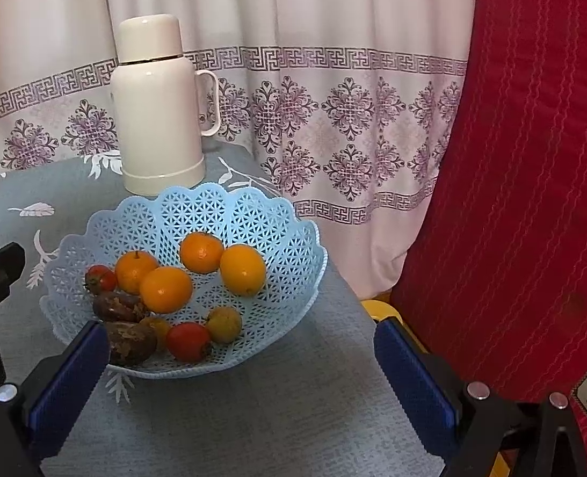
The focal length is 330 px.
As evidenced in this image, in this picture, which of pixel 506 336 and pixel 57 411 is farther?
pixel 506 336

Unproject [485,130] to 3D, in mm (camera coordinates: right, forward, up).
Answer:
(577, 819, 304)

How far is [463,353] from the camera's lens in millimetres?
921

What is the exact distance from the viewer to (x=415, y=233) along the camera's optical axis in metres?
1.060

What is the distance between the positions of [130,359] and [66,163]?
517mm

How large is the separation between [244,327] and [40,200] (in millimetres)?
390

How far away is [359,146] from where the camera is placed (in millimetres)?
777

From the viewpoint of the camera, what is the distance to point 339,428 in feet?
0.553

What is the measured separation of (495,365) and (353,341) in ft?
2.810

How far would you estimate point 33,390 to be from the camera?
0.183ft

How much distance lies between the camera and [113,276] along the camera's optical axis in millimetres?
237

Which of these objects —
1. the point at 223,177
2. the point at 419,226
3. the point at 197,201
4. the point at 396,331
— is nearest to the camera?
the point at 396,331

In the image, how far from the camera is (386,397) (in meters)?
0.185

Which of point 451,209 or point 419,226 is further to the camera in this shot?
point 419,226

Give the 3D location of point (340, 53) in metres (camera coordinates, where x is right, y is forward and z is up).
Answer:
(0.121, 0.662, 0.414)

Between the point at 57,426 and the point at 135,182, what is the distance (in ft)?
1.351

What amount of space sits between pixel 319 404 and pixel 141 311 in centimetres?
13.8

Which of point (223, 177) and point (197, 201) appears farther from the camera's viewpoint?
point (223, 177)

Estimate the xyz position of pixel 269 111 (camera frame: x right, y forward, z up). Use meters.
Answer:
(-0.042, 0.624, 0.251)

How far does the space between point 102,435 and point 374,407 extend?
16.7cm

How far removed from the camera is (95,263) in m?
0.254

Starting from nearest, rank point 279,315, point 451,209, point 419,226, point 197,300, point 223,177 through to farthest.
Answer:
point 279,315 < point 197,300 < point 223,177 < point 451,209 < point 419,226

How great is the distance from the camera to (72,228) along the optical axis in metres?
0.336
